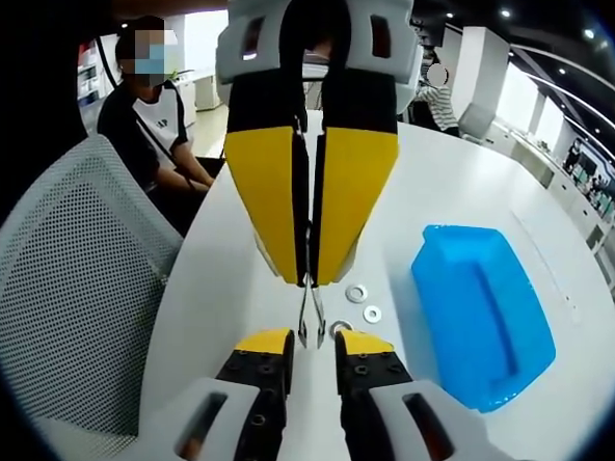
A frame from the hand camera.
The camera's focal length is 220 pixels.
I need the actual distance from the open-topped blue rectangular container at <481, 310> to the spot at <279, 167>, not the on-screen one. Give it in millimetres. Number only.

242

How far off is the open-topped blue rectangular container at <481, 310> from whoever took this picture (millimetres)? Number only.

166

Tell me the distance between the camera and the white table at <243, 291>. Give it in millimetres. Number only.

182

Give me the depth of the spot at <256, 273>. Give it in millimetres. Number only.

196

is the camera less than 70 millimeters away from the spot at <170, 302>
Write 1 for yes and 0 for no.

0

